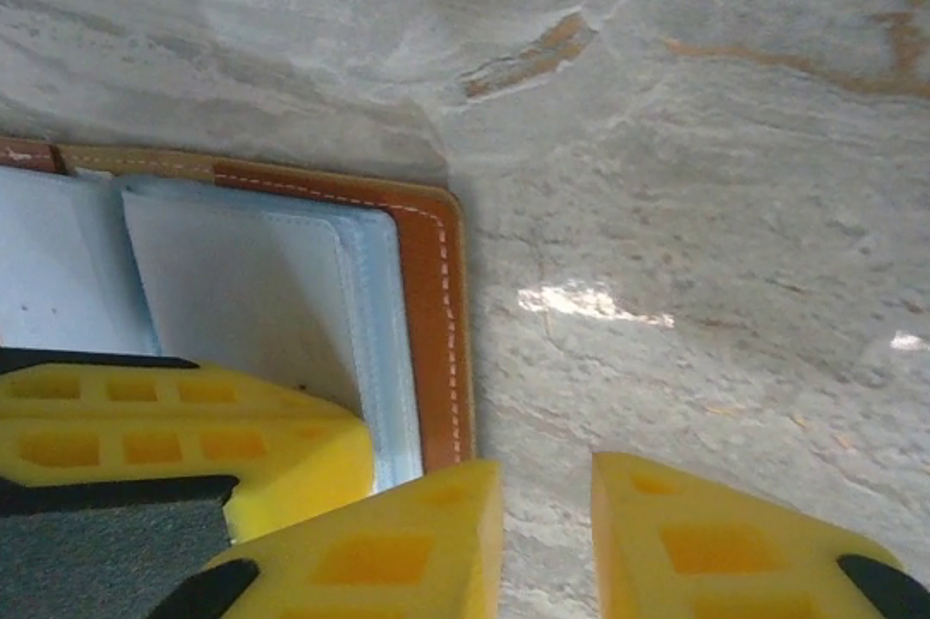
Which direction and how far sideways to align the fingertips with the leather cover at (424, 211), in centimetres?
left 2.1
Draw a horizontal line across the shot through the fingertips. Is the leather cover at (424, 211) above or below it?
above
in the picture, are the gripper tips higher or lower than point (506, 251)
lower
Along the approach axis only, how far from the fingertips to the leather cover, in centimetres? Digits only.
3.9
